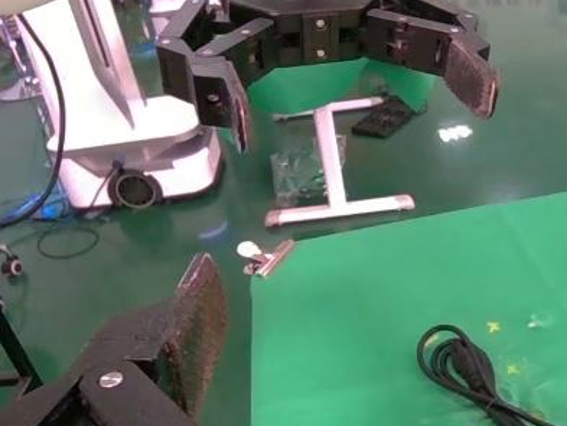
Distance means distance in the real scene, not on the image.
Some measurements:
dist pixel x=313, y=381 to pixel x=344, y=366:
3.5 centimetres
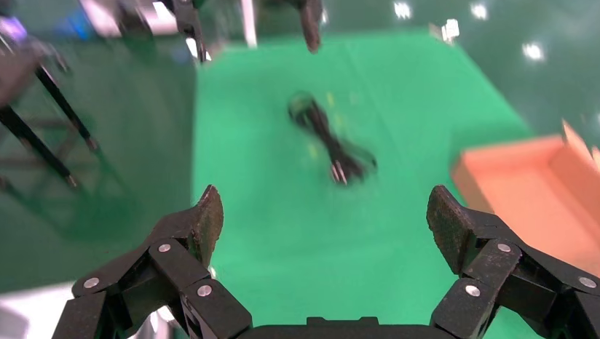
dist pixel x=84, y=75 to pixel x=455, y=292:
192.6 centimetres
